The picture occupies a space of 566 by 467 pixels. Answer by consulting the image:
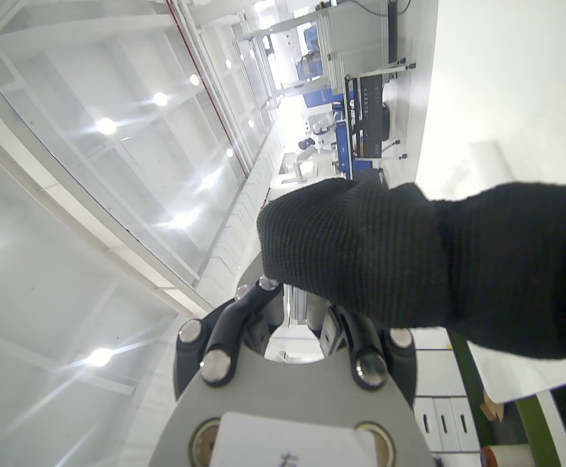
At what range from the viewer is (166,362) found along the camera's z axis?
330.8cm

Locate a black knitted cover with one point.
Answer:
[376,256]

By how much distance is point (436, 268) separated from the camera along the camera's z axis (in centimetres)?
7.9

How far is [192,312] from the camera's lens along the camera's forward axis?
382.4 centimetres

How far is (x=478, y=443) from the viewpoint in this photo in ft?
4.445

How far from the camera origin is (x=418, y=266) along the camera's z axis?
0.259 ft

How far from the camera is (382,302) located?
3.13 inches

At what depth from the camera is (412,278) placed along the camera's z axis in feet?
0.258
